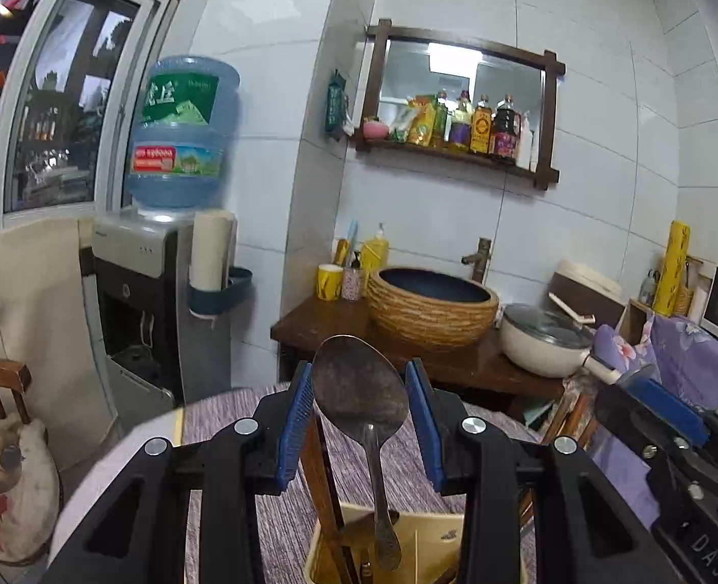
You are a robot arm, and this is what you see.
**Give an estimate of the distance between the surface at column 430, row 533 and the surface at column 342, row 158. Don't use digits.**
One hundred nine centimetres.

**Give an estimate of the distance between the surface at column 366, row 24 and the surface at column 465, row 320. Don't use digits.**
One hundred fourteen centimetres.

**Give an estimate of the distance between the surface at column 205, row 203 and the surface at column 308, row 22. Don't use digits.**
Fifty-eight centimetres.

**i need the depth for the surface at column 465, row 320
Don't use digits.**
Seventy-two centimetres.

**How far off is the surface at column 342, row 158 from whoever took this picture? Don't use digits.**
One hundred four centimetres.

**Is the surface at column 430, row 533 in front of the surface at column 133, row 104, as seen from the camera? Yes or no?**
Yes.

